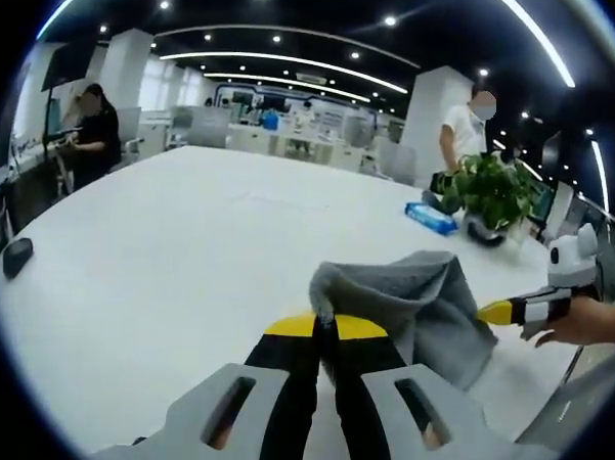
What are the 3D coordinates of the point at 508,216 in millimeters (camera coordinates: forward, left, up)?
(437, -590, 35)

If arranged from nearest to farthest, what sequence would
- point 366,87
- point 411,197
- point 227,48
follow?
1. point 411,197
2. point 227,48
3. point 366,87

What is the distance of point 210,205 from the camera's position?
414mm

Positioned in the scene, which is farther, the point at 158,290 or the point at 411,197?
the point at 411,197

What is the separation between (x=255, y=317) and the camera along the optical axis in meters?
0.210

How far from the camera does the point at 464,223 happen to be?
1.945 ft

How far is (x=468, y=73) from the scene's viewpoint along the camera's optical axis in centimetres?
213.3

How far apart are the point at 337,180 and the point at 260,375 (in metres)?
0.824

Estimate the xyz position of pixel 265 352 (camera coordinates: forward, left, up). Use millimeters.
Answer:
(73, 17, -47)

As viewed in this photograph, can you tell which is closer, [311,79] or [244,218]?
[244,218]

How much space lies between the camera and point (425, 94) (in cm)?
288.5

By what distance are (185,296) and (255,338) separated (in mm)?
92

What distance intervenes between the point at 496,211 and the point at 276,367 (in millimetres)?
679

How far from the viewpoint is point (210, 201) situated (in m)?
0.431

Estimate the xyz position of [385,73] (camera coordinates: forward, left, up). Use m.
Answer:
(3.745, -1.703, 3.552)

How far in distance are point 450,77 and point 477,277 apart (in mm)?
3667

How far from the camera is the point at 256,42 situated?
3163 mm

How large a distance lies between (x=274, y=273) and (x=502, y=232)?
66.5cm

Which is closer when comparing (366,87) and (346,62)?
(346,62)

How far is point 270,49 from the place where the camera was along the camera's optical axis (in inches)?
137.88

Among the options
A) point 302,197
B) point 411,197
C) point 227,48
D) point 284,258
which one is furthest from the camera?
point 227,48

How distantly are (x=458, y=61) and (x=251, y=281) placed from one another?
13.747 feet

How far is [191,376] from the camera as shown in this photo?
0.433 feet
